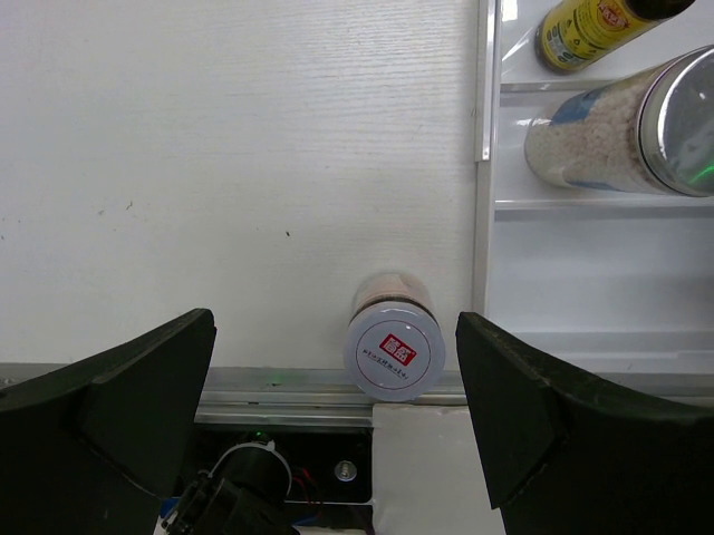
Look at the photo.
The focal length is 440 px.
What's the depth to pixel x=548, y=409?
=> Roughly 8.0 centimeters from the viewpoint.
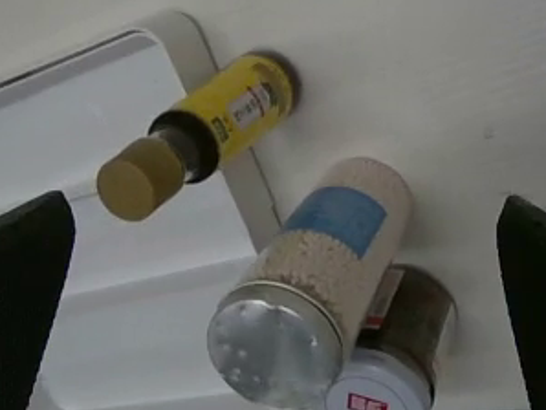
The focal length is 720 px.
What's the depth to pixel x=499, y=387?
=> Roughly 44.9 centimeters from the viewpoint.
